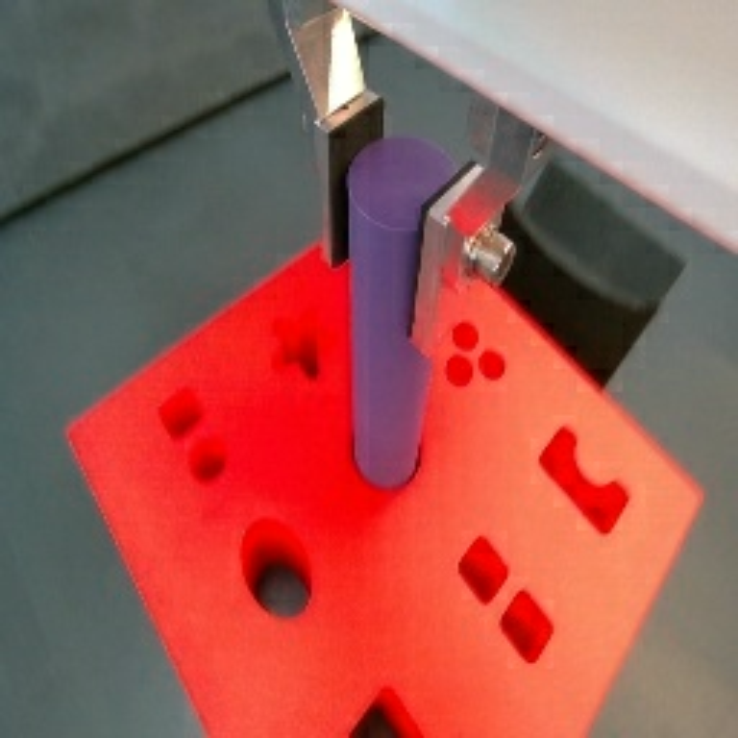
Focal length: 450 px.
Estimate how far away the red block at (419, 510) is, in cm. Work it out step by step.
Physical size ~ 22.5 cm
Edge pixels: (186, 683), (589, 385)
Size in the image = sqrt((589 - 186)**2 + (683 - 385)**2) = 501 px
Depth = focal length * physical size / size in the image = 450 * 22.5 / 501 = 20.2 cm
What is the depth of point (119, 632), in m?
0.224
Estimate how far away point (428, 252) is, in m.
0.114
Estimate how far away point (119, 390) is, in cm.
22.7
